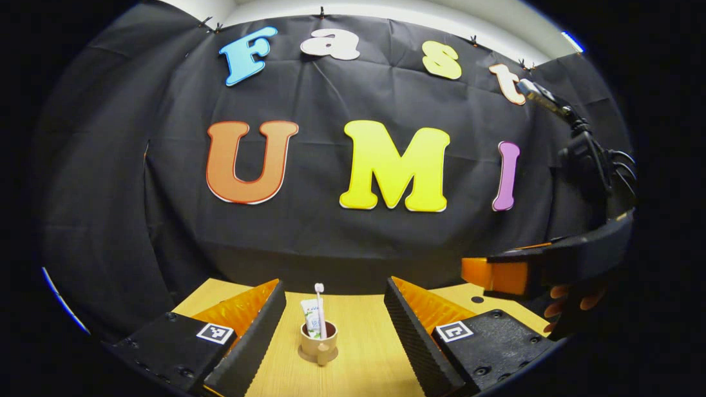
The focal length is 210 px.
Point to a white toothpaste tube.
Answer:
[312, 318]

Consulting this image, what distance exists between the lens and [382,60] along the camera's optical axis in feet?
2.01

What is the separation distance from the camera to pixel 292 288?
0.60 metres

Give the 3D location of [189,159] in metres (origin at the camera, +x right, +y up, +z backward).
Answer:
(-0.530, 0.143, -0.495)

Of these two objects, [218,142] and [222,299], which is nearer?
[222,299]

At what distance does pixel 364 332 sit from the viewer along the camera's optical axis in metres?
0.41

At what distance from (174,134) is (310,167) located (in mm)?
510

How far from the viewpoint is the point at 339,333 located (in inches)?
15.87

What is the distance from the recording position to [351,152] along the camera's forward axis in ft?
1.99

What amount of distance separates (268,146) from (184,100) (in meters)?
0.42

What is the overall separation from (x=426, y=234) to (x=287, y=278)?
1.583 ft

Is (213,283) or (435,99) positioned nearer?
(213,283)

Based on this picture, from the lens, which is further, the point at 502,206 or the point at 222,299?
the point at 502,206

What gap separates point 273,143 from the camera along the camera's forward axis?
0.58 metres

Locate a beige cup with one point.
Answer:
(318, 348)

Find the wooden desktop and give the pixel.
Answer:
(353, 374)

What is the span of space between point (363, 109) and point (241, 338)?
67.4 centimetres

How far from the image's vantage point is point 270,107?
58.2 cm

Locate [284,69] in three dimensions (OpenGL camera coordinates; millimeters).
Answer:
(-242, 535, -577)

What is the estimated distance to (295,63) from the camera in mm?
579
